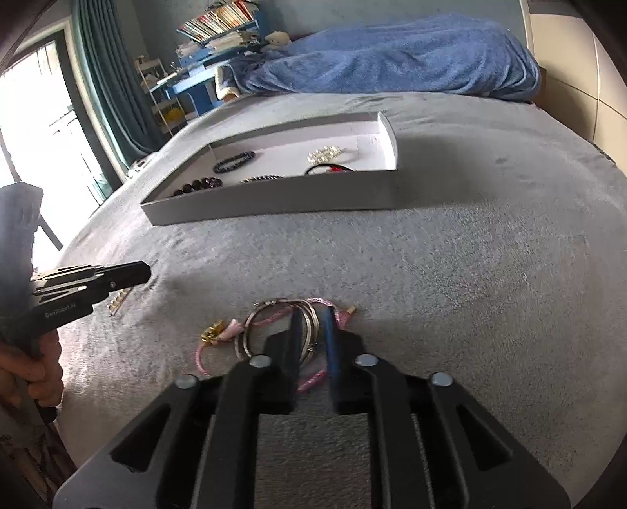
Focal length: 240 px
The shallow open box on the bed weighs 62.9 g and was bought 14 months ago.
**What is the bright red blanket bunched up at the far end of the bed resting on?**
The bunched-up blanket is blue, not red, and it rests on the grey-covered bed.

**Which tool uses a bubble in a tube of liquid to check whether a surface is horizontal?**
A spirit level

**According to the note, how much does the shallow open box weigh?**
62.9 g

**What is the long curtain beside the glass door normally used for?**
It is normally used to block light and give privacy.

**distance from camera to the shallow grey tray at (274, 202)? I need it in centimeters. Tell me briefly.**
Somewhere near 20.7 cm.

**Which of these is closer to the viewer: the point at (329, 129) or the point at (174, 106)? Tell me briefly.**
The point at (329, 129) is closer.

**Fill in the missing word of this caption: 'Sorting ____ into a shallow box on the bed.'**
Jewellery

